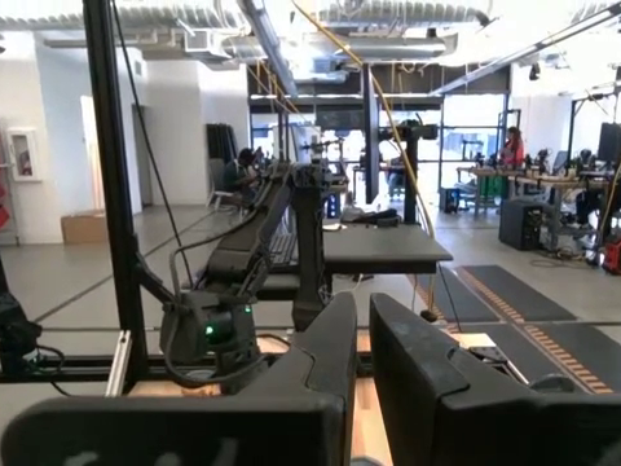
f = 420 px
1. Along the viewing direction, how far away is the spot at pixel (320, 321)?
0.08m.
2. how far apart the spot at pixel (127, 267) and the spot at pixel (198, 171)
5.35m.
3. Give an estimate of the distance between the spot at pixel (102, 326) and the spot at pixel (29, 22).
3.67m.
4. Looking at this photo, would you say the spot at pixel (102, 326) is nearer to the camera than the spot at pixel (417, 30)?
Yes.
